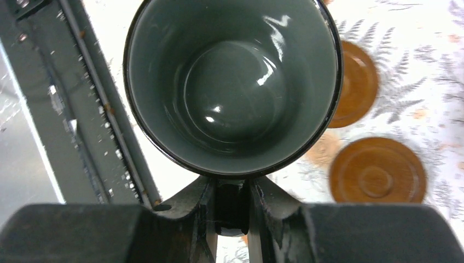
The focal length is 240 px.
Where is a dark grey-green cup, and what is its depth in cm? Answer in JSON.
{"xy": [234, 67], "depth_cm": 14.2}
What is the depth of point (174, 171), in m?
0.341
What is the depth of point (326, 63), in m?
0.105
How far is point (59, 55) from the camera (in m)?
0.370
